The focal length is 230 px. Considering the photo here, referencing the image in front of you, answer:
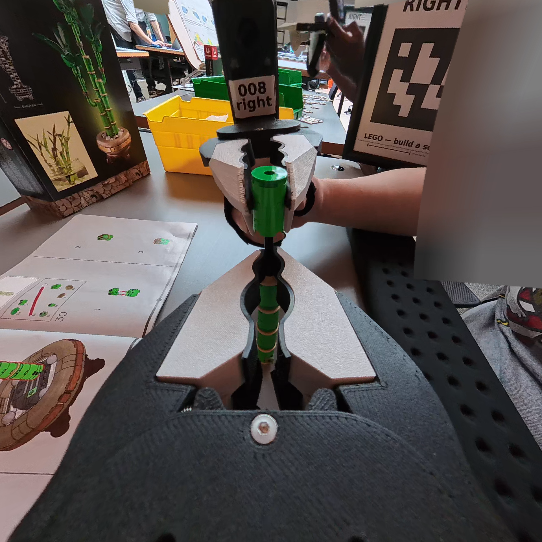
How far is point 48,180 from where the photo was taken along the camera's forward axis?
0.30m

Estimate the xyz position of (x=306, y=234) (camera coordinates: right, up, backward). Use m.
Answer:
(0.055, 0.057, -0.356)

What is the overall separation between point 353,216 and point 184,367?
0.28 m

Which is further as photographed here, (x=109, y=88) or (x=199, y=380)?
(x=109, y=88)

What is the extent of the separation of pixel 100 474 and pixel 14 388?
19.9 cm

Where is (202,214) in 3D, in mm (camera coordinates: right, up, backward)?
(-112, 92, -370)

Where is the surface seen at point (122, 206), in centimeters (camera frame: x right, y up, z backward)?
(-23.7, 10.3, -36.3)

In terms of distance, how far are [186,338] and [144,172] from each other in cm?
47.5

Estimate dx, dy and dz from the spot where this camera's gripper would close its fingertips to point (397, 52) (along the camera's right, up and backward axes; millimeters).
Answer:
(247, 410, -289)

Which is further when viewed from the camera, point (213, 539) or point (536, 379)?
point (536, 379)

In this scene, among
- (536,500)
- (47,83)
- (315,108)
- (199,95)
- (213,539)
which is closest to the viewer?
(213,539)

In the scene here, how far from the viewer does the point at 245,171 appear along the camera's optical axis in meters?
0.12

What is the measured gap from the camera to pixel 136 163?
41.9 cm

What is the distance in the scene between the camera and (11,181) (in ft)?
1.00

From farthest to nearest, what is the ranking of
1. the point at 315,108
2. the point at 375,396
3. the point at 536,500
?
the point at 315,108, the point at 536,500, the point at 375,396

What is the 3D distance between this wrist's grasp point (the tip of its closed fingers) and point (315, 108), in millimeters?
1194

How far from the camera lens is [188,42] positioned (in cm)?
96.8

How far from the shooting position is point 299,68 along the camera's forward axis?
1507mm

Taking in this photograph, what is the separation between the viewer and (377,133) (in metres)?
0.54

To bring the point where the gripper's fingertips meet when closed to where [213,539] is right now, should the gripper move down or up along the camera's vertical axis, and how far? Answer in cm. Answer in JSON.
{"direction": "down", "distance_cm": 5.8}

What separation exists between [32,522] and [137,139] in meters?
0.50

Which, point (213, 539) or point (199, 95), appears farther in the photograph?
point (199, 95)

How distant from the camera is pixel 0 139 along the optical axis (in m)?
0.26

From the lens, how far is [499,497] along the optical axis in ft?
0.45

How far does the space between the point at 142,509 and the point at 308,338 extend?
0.05 meters

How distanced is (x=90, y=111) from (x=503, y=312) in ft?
1.91

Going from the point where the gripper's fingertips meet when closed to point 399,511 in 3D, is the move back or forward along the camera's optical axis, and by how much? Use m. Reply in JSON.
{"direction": "back", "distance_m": 0.113}
